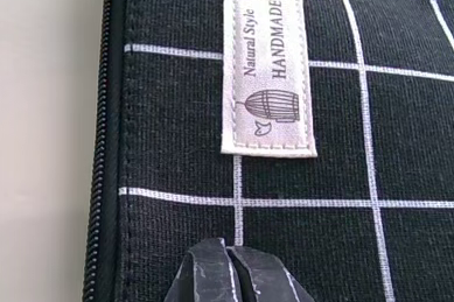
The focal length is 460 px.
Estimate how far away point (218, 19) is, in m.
0.124
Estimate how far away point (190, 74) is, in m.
0.117
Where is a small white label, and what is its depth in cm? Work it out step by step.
Location: (265, 68)
Endpoints: (224, 69), (309, 69)
Span in pixels = 309 - 224 = 85 px
Physical span ~ 2.4 cm
Distance = focal length * physical span / span in pixels = 460 * 2.4 / 85 = 13.0 cm
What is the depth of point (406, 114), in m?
0.126
